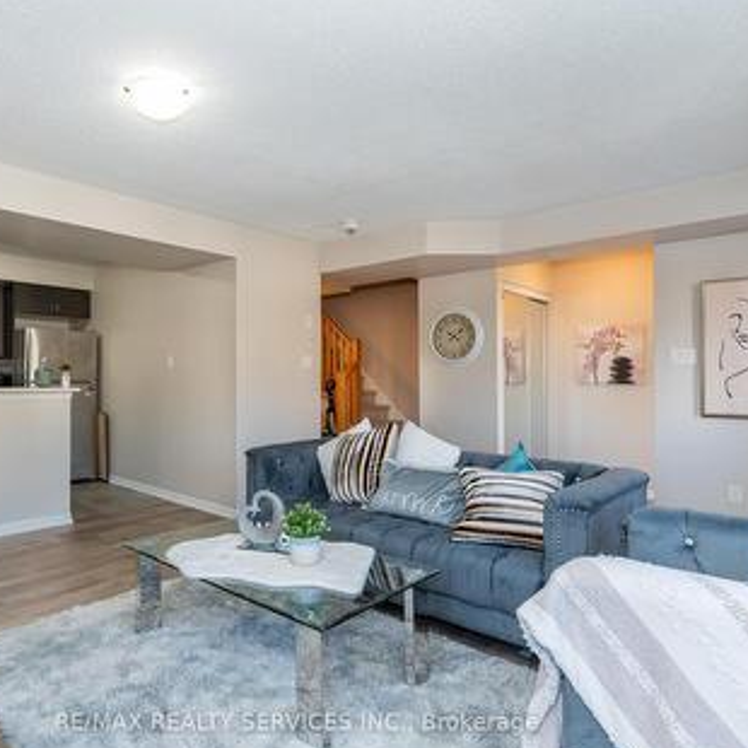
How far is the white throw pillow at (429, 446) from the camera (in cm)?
322.3
